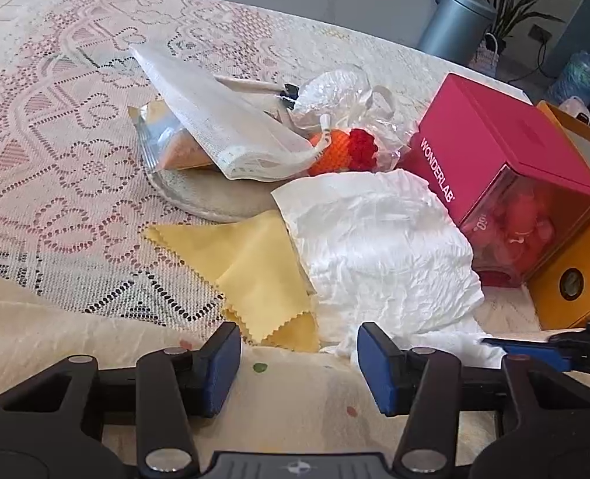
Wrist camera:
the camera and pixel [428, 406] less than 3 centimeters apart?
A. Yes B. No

B

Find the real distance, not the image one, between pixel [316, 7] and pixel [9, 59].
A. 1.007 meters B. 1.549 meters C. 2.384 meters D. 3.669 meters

B

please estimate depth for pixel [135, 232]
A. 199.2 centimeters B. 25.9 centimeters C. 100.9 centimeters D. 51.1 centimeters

B

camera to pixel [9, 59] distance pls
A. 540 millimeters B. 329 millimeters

B

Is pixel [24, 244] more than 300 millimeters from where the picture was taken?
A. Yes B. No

B

